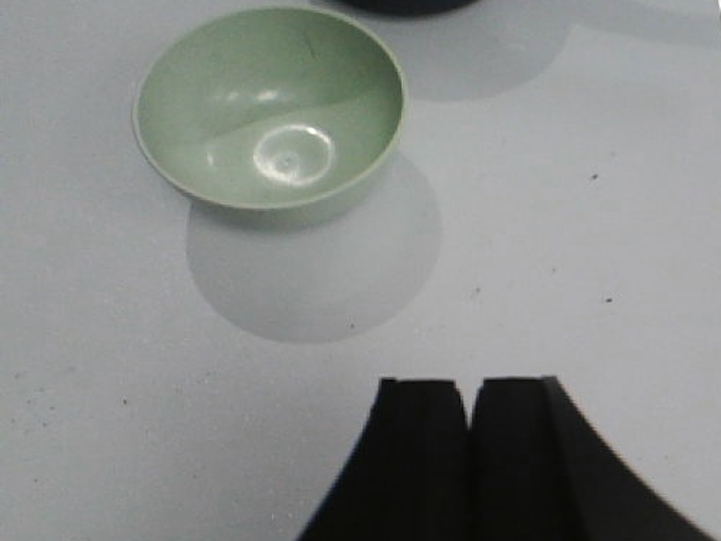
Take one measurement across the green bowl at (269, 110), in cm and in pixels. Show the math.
Physical span: about 13.2 cm
Edges: (139, 90), (399, 125)
Span in the image = sqrt((399 - 139)^2 + (125 - 90)^2) = 262 px
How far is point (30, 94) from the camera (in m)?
0.419
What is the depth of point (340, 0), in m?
0.472
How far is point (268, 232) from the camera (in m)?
0.386
